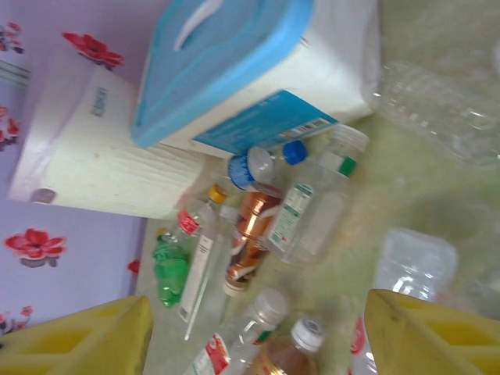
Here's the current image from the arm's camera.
- If the hand keeps moving straight where it points, how far until the fingertips are level with the white-labelled bottle at pixel <315, 203>? In meters, please. Reply in plain English.
- Projected onto the approach axis, the distance from the fingertips to the white-labelled bottle at pixel <315, 203> comes to 0.216 m.
- The amber Nescafe bottle at pixel <285, 355> left of the gripper? Return a boolean.
- false
- Project the fingertip-to-red label at pixel <188, 224> vector onto the approach axis: how long is it? In meters, please. Reply in plain English.
- The forward distance from the fingertips along the gripper's pointing direction to the red label at pixel <188, 224> is 0.372 m.
- Operator question: is the white-labelled bottle at pixel <315, 203> to the gripper's left in this view? Return a boolean.
- false
